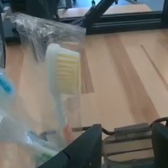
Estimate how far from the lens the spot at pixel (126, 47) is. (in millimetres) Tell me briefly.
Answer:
From the viewpoint of this photo, the spot at pixel (126, 47) is 477mm away.
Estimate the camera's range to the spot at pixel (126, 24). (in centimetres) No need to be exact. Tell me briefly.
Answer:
The distance from the camera to the spot at pixel (126, 24) is 53cm.
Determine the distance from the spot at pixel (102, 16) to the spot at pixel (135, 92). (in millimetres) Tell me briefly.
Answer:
The spot at pixel (102, 16) and the spot at pixel (135, 92) sit about 280mm from each other.
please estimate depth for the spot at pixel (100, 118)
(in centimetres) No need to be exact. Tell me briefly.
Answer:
From where the picture was taken, the spot at pixel (100, 118) is about 32cm away.
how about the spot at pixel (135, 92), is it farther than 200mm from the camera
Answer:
yep
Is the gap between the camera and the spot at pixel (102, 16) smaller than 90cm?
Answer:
yep
